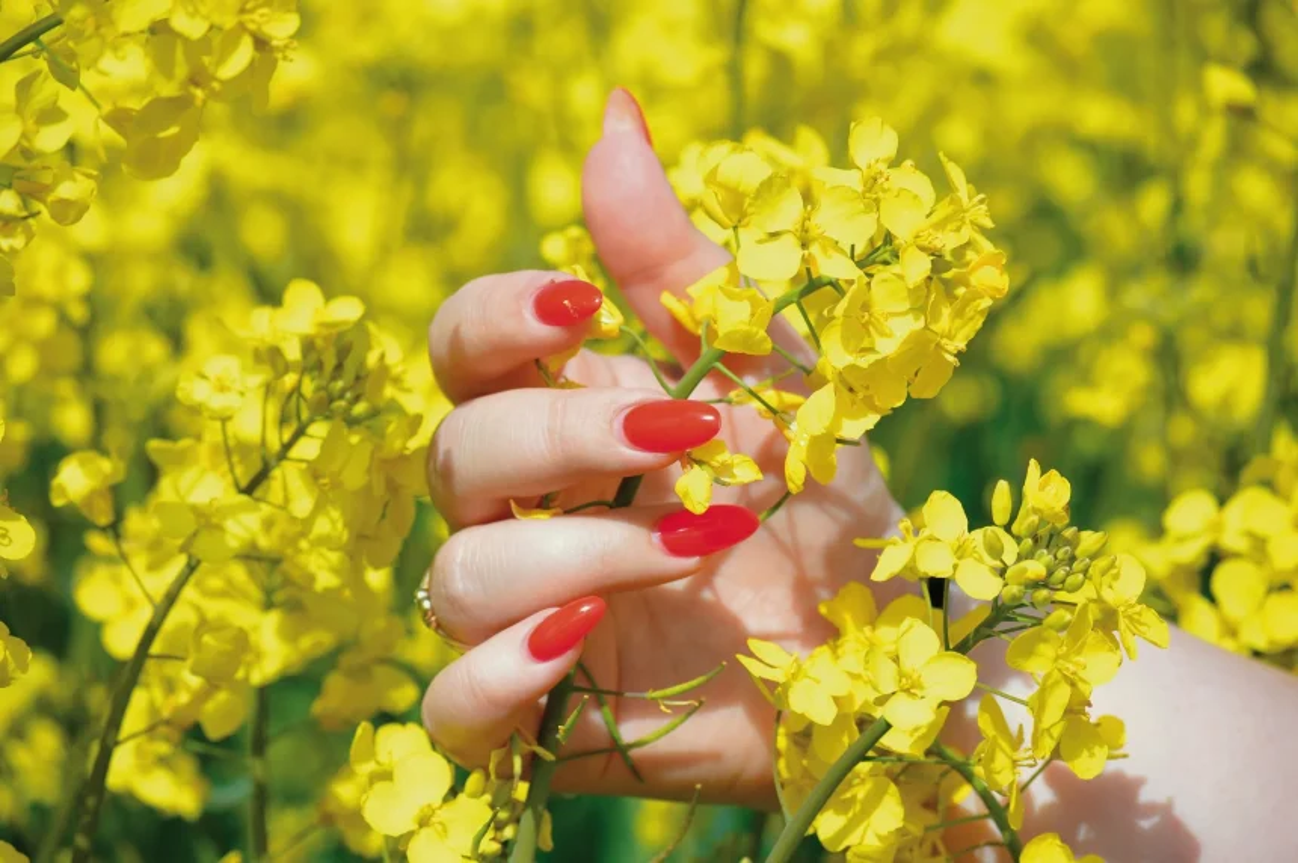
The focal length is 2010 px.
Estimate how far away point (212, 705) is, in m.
0.34
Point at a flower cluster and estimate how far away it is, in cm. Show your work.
Pixel: (260, 543)
Opposite edges: (151, 801), (355, 299)
Size in pixels = √((355 - 151)² + (801 - 299)²) = 542 px
True size ≈ 9.0 cm
Depth = focal length × true size / size in pixels = 2010 × 9.0 / 542 = 33.4 cm
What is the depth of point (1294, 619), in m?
0.36
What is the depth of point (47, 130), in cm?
28.1
